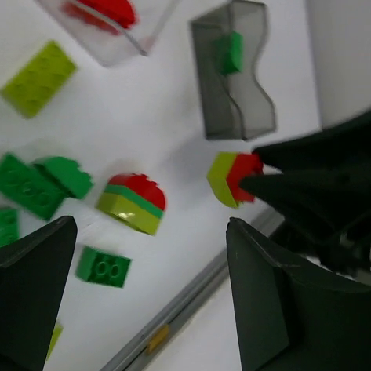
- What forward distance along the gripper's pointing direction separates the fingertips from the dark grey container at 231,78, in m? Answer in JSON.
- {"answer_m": 0.324}
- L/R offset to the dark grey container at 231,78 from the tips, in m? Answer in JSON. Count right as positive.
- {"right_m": 0.111}
